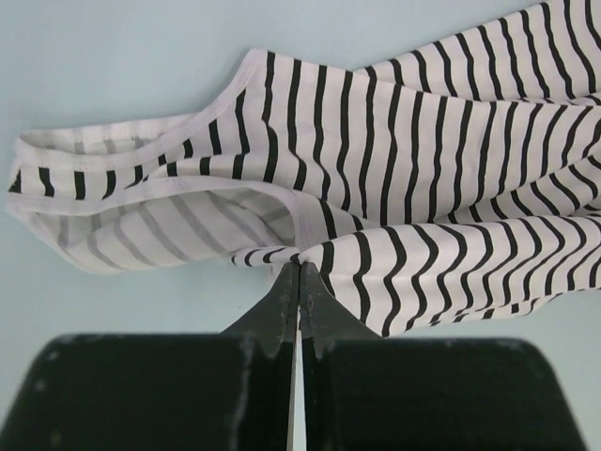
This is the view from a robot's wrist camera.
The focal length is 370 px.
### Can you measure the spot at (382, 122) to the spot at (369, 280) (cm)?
roughly 12 cm

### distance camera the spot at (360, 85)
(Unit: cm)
Depth: 25 cm.

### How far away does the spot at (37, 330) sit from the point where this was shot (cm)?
Close to 23 cm.

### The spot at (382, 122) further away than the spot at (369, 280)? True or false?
true

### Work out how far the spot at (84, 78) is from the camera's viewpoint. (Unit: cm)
Estimated at 23 cm.

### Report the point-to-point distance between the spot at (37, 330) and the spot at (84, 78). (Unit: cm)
Approximately 16 cm.

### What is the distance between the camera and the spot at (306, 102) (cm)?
25 cm from the camera.

